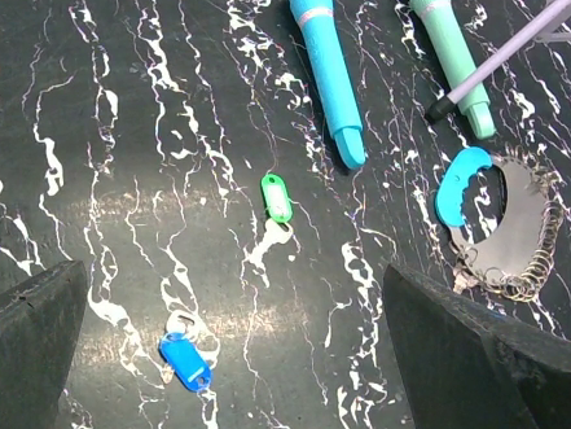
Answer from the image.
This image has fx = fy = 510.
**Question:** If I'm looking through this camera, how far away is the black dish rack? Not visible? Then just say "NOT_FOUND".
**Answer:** NOT_FOUND

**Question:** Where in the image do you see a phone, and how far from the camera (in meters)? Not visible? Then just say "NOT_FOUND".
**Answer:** NOT_FOUND

